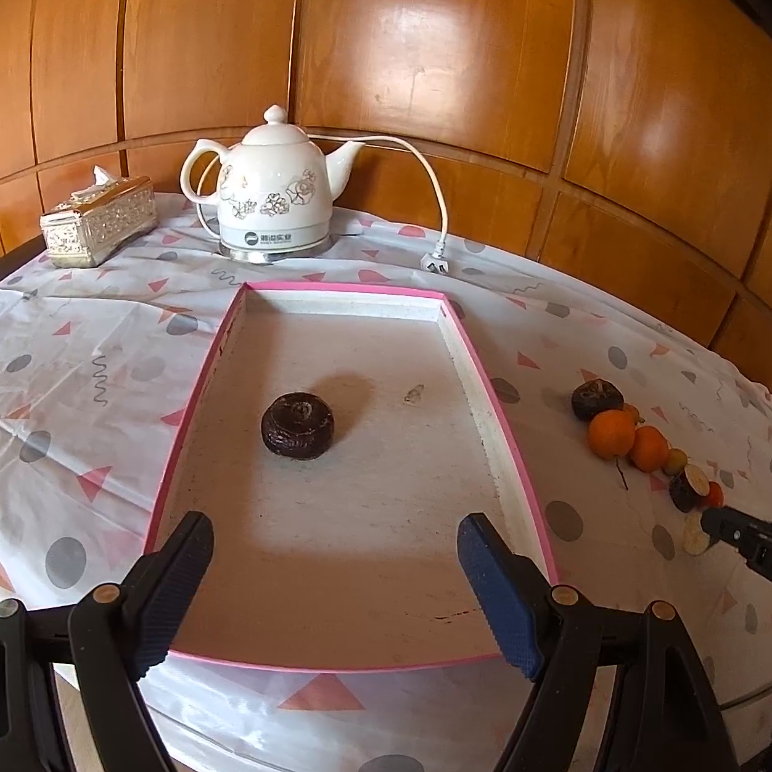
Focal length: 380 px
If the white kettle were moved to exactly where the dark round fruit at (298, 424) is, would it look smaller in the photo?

no

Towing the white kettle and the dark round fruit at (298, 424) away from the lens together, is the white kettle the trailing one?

no

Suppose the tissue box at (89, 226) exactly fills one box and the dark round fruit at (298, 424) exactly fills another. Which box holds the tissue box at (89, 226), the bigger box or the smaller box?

the bigger box

